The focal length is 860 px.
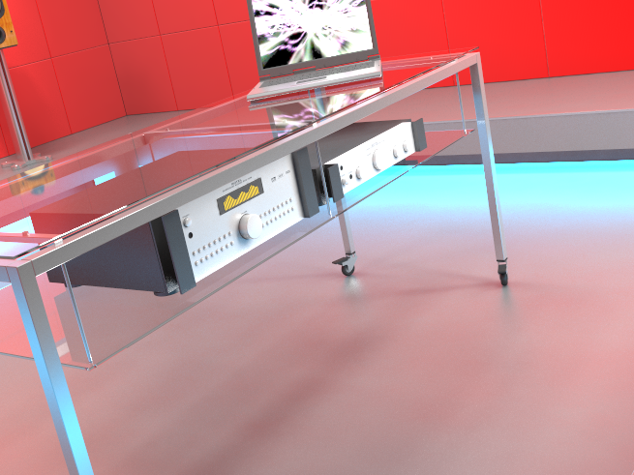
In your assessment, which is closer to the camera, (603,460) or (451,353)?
(603,460)

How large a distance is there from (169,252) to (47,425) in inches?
37.6

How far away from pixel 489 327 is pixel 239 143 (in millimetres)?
967

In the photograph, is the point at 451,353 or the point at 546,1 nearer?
the point at 451,353

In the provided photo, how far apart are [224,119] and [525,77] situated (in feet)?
8.63

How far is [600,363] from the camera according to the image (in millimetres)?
1991

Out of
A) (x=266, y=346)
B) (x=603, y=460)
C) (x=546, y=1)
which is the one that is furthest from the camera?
(x=546, y=1)

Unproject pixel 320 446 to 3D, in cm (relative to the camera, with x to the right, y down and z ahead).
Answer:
(1, 45, 187)

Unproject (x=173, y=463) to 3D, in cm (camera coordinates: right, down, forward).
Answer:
(-32, 50, 191)

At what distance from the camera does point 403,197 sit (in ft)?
11.7

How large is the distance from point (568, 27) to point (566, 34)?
32 mm

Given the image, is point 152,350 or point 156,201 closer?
point 156,201

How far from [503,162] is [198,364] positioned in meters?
1.94

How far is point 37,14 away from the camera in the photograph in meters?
5.28

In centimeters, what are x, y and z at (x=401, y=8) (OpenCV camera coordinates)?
(44, -120, 446)

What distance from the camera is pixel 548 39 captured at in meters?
4.10

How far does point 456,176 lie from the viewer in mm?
3735

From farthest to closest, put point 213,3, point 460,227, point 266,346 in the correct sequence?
point 213,3
point 460,227
point 266,346

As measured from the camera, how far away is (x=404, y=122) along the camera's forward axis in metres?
2.14

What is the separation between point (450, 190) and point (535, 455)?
196 cm

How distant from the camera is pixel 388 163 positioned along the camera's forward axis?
2.04 m

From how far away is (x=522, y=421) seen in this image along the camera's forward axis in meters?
1.82

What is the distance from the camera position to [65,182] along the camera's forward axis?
1.60m
